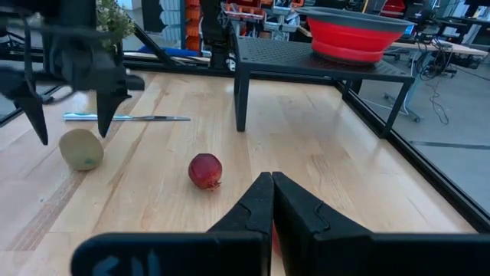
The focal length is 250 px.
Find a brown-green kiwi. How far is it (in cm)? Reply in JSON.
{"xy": [80, 146], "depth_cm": 33.1}
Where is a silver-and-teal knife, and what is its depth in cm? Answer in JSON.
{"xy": [70, 116], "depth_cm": 45.7}
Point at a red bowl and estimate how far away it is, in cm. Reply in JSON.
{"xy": [353, 34], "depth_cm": 41.8}
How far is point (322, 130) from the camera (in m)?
0.527
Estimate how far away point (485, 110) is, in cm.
318.3
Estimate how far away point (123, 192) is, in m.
0.324
